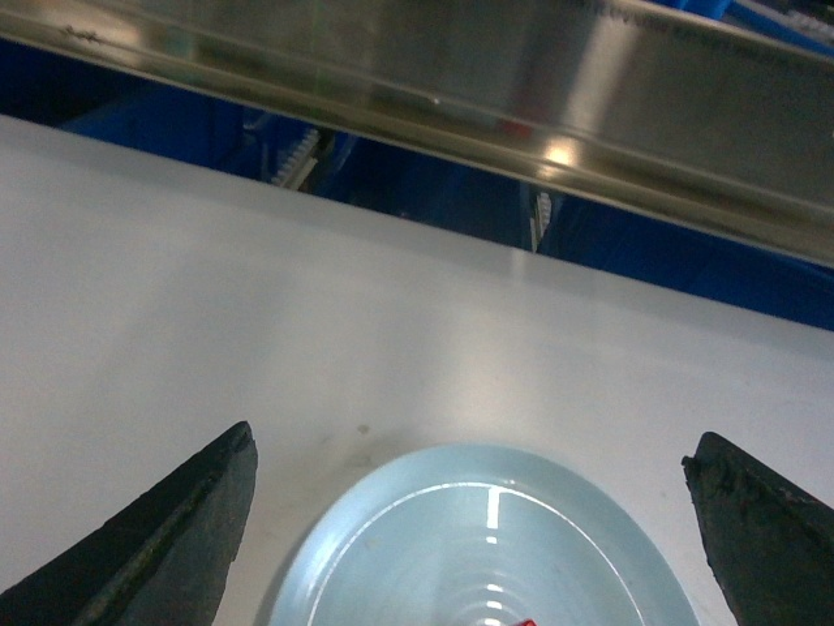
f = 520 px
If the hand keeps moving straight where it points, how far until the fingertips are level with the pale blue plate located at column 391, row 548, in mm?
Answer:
75 millimeters.
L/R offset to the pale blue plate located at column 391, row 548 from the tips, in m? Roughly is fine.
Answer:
Left by 0.03 meters.
